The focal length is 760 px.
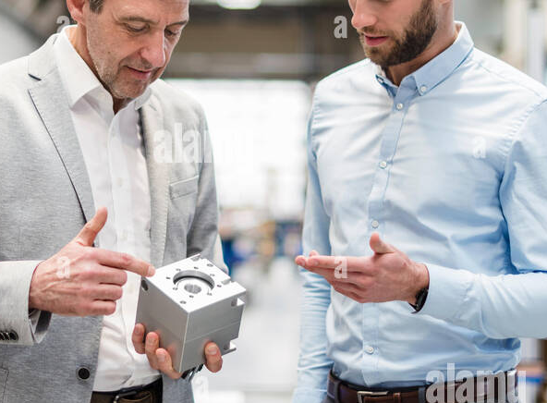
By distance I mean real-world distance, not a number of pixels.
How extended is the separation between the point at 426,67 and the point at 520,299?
1.48 ft

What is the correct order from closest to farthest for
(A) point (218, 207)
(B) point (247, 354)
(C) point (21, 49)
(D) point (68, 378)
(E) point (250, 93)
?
(D) point (68, 378)
(A) point (218, 207)
(B) point (247, 354)
(C) point (21, 49)
(E) point (250, 93)

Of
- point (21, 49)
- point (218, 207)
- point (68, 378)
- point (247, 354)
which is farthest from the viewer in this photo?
point (21, 49)

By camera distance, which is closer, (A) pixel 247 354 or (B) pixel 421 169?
(B) pixel 421 169

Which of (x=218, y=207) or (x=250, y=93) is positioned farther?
(x=250, y=93)

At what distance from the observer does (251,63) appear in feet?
46.6

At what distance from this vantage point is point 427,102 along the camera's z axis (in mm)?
1463

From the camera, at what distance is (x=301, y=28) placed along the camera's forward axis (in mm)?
14441

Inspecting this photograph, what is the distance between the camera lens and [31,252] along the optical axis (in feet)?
4.32

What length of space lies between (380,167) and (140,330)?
1.76 feet

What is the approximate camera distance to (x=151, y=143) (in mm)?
1497

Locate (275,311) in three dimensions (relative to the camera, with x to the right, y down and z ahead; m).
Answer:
(0.02, 1.51, 10.62)

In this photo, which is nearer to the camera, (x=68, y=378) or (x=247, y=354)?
(x=68, y=378)

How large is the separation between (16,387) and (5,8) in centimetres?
1119

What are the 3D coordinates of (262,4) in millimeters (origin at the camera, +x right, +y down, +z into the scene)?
(-214, -3693, 14304)

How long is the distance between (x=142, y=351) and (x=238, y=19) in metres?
13.8

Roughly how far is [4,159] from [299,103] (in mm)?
13587

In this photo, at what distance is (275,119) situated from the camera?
1507cm

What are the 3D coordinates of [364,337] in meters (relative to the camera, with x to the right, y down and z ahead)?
(0.16, 0.25, 1.43)

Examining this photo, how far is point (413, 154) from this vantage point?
1.44 metres

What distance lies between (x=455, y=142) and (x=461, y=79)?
138mm

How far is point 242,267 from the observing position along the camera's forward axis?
13.3 metres

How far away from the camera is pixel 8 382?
51.8 inches
